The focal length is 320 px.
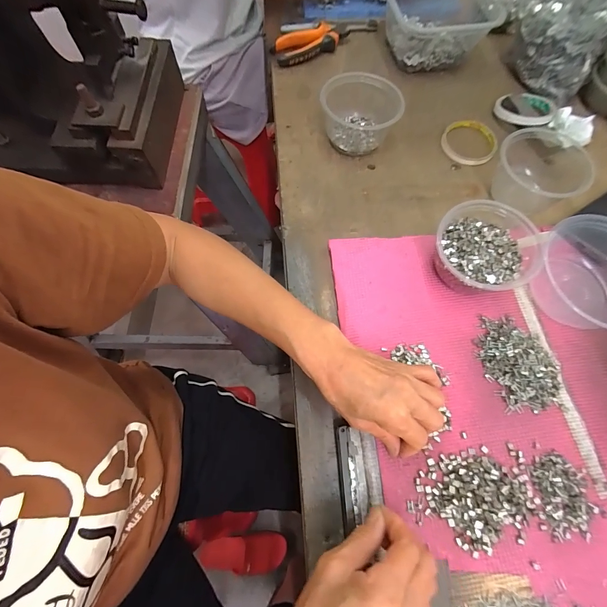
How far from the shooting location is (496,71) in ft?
1.83

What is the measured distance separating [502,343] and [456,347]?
47mm

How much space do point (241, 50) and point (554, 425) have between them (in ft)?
3.03

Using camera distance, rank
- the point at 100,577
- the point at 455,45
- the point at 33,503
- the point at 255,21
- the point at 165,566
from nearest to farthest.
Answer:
the point at 33,503 → the point at 100,577 → the point at 165,566 → the point at 455,45 → the point at 255,21

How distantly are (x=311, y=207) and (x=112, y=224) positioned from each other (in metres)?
0.26

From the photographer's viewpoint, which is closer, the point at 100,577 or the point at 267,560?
the point at 100,577

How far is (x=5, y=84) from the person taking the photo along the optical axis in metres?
0.42

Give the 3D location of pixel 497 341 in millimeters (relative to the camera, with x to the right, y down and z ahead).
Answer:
(219, 44, 358)

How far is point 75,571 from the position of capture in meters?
0.22

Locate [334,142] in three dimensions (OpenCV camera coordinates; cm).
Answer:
(4.7, -23.9, 48.4)

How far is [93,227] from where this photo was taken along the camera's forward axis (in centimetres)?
24.8

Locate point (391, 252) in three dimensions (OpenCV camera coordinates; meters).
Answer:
(0.113, -0.065, 0.412)

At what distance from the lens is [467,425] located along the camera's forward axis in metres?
0.33

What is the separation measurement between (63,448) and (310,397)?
0.727 feet

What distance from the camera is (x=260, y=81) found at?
807mm

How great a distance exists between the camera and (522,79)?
560mm

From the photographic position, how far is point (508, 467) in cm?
31.3

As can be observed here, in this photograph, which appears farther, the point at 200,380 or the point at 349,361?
the point at 200,380

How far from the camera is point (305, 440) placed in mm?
332

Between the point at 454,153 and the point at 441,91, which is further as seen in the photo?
the point at 441,91

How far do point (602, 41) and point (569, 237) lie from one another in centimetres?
34.2

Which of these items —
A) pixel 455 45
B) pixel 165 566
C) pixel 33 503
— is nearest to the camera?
pixel 33 503

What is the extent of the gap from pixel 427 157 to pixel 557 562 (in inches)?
19.99
